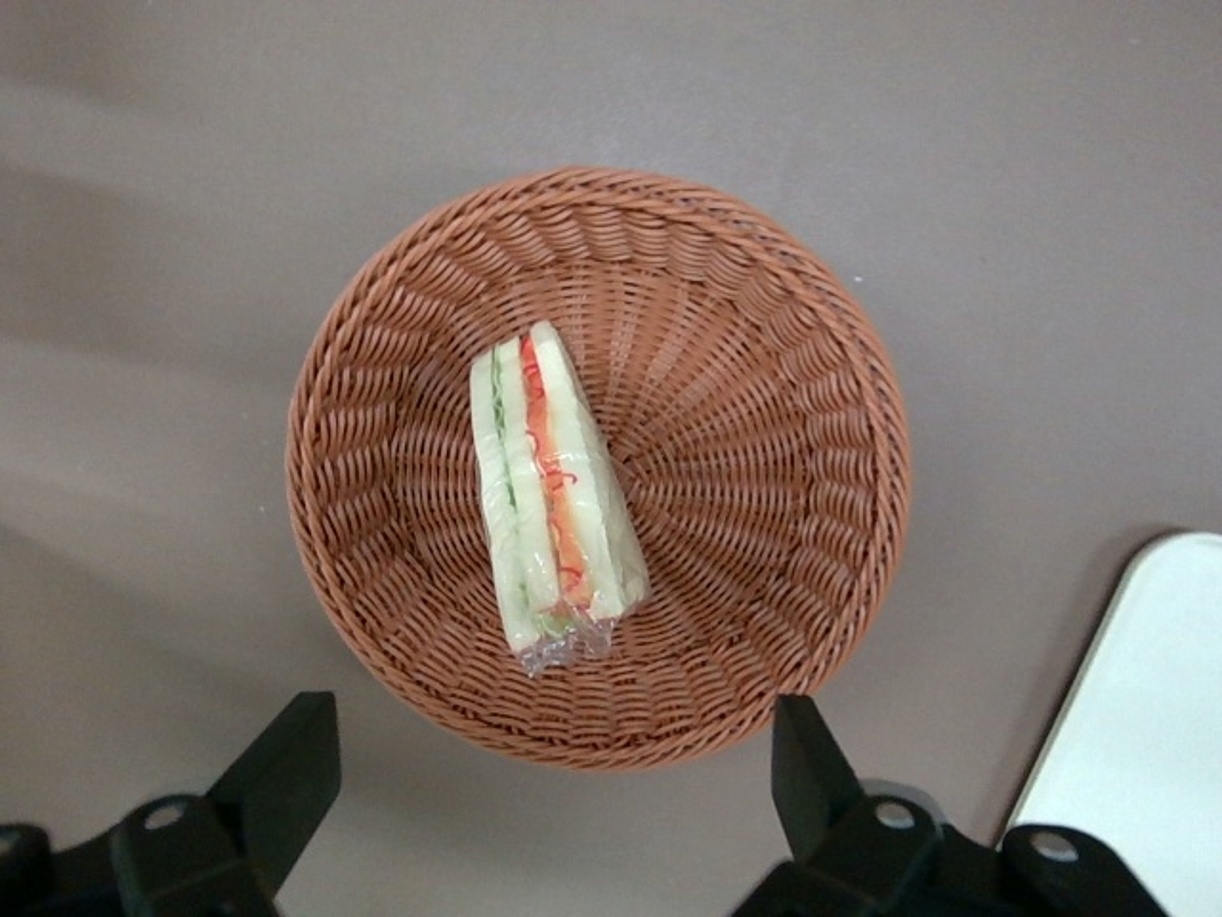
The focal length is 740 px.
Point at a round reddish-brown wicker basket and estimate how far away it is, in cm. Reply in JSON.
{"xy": [736, 373], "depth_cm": 36.8}
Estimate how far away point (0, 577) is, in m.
0.43
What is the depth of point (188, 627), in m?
0.43
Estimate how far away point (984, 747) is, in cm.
43.3
